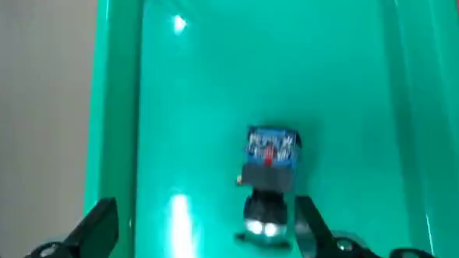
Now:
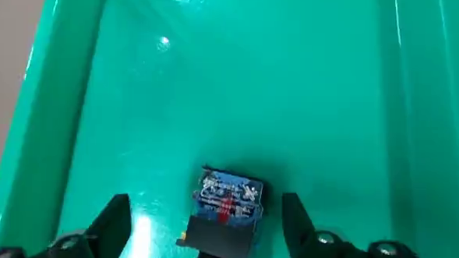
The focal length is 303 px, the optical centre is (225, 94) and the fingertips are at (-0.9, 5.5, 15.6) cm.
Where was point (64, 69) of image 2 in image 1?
[121, 61]
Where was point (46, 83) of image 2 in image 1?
[110, 73]
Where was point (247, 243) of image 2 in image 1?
[288, 177]
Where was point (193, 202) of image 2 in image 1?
[243, 154]
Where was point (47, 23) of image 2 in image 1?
[102, 28]
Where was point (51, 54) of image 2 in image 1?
[109, 50]
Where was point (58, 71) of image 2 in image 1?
[117, 63]
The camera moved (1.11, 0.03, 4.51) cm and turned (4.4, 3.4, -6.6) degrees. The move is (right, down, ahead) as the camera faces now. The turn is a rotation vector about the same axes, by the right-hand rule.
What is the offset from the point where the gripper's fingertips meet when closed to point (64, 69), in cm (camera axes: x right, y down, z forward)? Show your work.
Match in image 1: (121, 61)
Lens distortion: small
Without the rotation = (121, 61) rotated by (-4.4, -3.4, 6.6) degrees = (105, 71)
Shift in x = 105 - 64 = 41 px
Pixels from centre = 105 - 225 = -120 px
Depth = (focal length * move right - pixels from centre * move ahead) / shift = (303 * 1.11 - (-120) * 4.51) / 41 = (336.33 - (-541.2)) / 41 = 877.53 / 41 = 21.4 cm
Right of the camera = (x - centre x) * depth / focal length = (64 - 225) * 21.4 / 303 = -11.4 cm
Down from the camera = (y - centre y) * depth / focal length = (69 - 94) * 21.4 / 303 = -1.8 cm
Offset = (right, down, depth) - fingertips = (-11.4, -1.8, 21.4) - (-0.9, 5.5, 15.6) = (-10.5, -7.3, 5.8) cm
Would the fingertips close on that exact spot? no
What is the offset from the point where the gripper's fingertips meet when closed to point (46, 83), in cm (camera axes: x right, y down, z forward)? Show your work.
Match in image 1: (110, 73)
Lens distortion: small
Without the rotation = (110, 73) rotated by (-4.4, -3.4, 6.6) degrees = (91, 82)
Shift in x = 91 - 46 = 45 px
Pixels from centre = 91 - 225 = -134 px
Depth = (focal length * move right - pixels from centre * move ahead) / shift = (303 * 1.11 - (-134) * 4.51) / 45 = (336.33 - (-604.34)) / 45 = 940.67 / 45 = 20.9 cm
Right of the camera ≈ -12.5 cm
Down from the camera ≈ -0.8 cm
Offset = (right, down, depth) - fingertips = (-12.5, -0.8, 20.9) - (-0.9, 5.5, 15.6) = (-11.6, -6.3, 5.3) cm
Would the fingertips close on that exact spot? no
